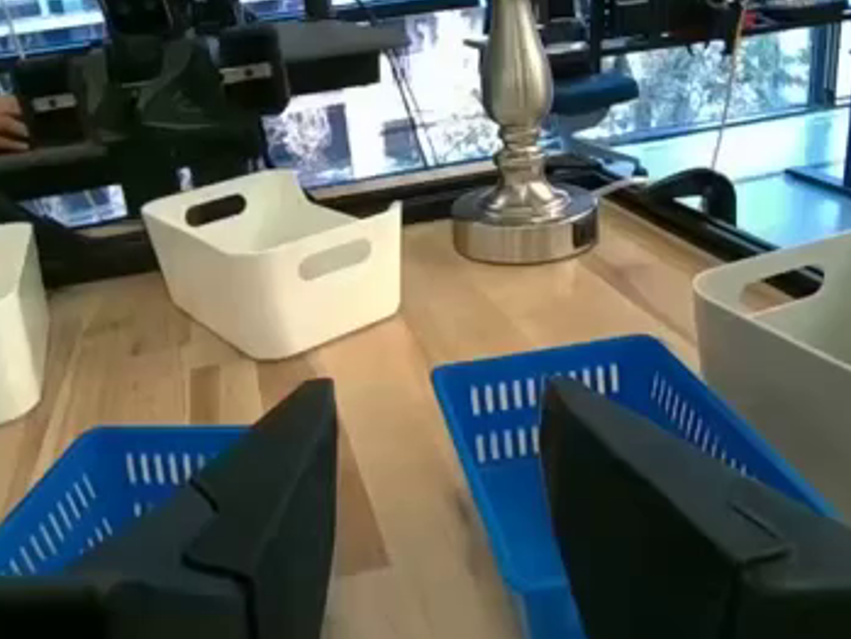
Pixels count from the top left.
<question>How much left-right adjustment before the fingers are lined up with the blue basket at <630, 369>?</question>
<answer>right: 11.8 cm</answer>
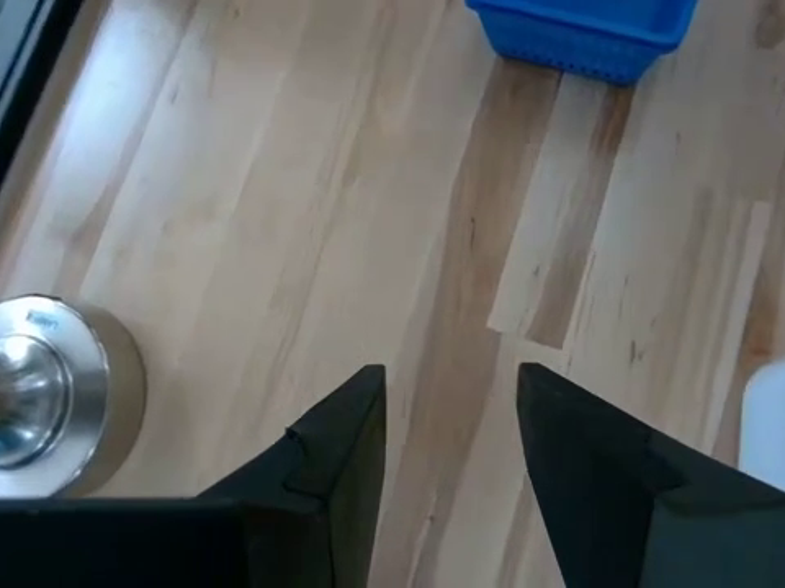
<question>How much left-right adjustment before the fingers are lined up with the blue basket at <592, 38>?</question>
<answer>right: 8.5 cm</answer>
